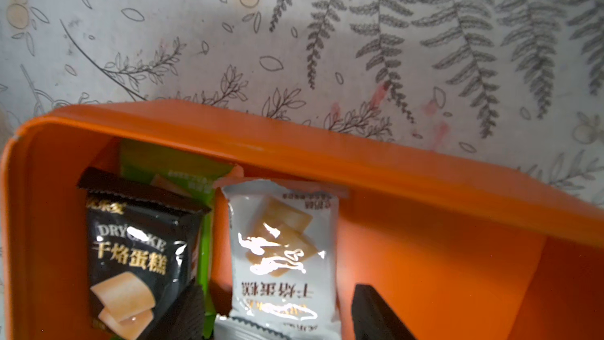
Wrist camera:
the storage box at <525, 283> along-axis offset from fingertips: 0.015 metres
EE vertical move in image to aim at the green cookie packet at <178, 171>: up
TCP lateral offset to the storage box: 0.102 metres right
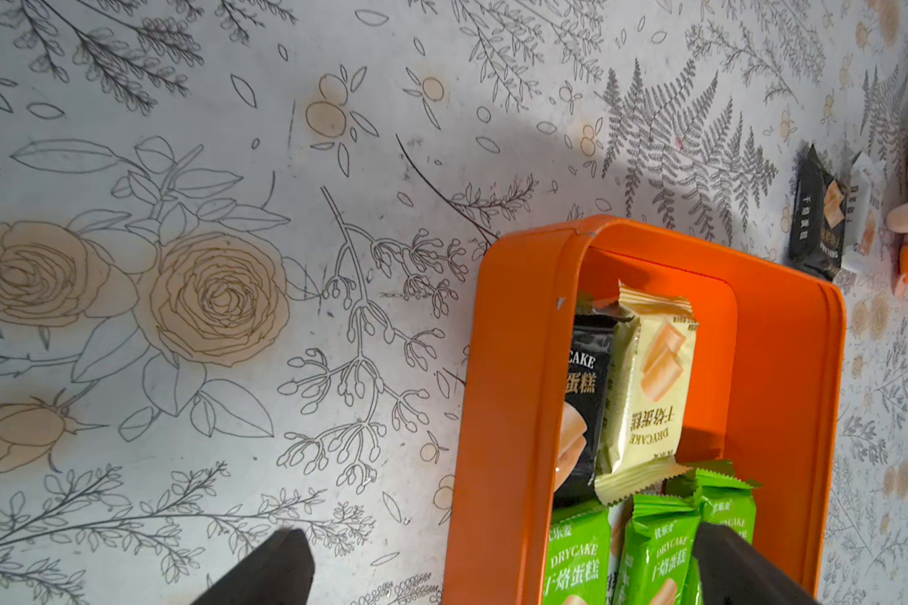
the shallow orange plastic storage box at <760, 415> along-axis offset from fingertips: 0.135 metres
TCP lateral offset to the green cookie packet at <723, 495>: 0.122 metres right
